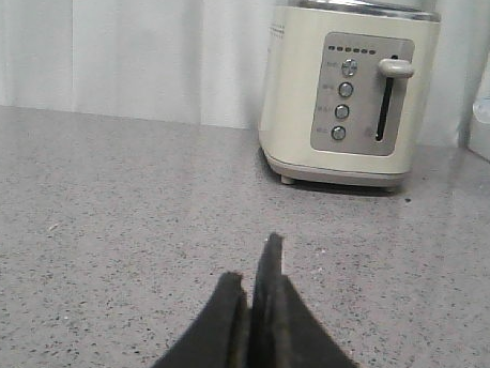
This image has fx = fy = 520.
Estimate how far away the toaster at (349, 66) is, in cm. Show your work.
Real size ~ 16.9 cm
Edges: (337, 183), (357, 0)
Size in the image = sqrt((357 - 337)**2 + (183 - 0)**2) = 184 px
Depth = focal length * real size / size in the image = 520 * 16.9 / 184 = 47.8 cm
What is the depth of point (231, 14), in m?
0.711
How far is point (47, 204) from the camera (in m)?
0.427
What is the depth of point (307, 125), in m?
0.500
